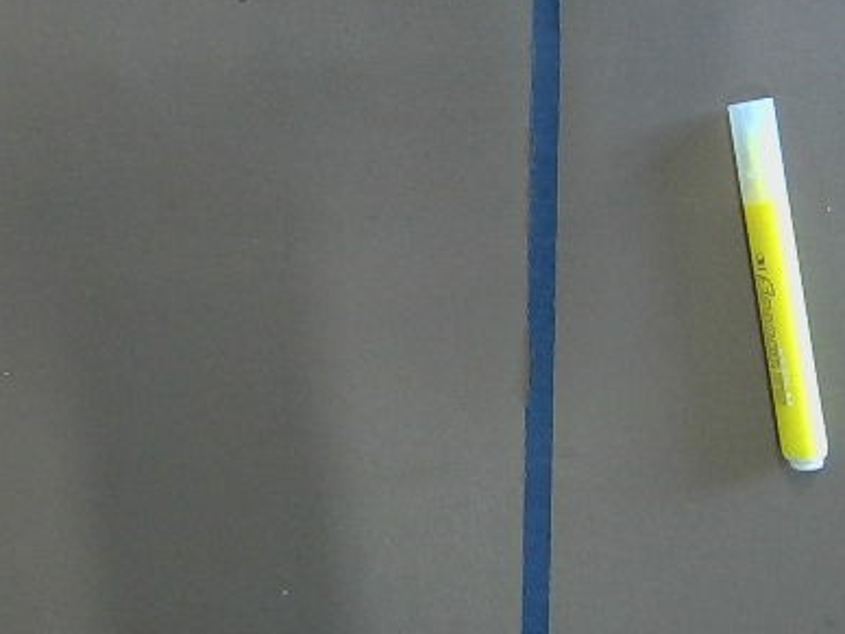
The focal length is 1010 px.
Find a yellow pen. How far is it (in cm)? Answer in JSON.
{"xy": [780, 284], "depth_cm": 35.6}
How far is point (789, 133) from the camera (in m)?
0.361
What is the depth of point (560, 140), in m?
0.363
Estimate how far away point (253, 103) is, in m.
0.364
